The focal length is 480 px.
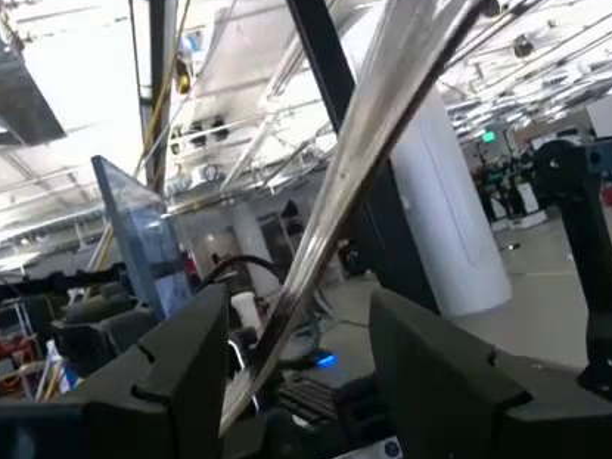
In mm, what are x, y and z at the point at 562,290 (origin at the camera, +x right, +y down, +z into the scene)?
(1989, 472, 3922)

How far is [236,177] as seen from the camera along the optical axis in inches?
210.49

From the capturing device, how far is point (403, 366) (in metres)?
0.088

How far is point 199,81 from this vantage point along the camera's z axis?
448.4 cm

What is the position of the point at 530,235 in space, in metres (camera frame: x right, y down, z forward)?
(2.554, 0.067, 5.735)

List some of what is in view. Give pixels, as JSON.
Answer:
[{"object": "shiny rod", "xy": [373, 146]}]

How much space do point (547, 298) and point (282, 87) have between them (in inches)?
122.44

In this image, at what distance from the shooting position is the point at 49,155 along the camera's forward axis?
4521mm

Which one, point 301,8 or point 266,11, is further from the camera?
point 266,11

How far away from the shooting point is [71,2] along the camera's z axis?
303.7 centimetres

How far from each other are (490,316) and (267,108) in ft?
9.902

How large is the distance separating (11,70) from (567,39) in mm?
5374

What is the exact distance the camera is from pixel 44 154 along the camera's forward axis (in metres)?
4.458

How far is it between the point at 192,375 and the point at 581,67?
21.014 feet

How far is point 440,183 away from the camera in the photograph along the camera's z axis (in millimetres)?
4090

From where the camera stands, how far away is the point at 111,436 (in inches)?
1.62

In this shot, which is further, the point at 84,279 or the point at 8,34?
the point at 8,34

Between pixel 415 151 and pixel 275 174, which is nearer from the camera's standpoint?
pixel 415 151
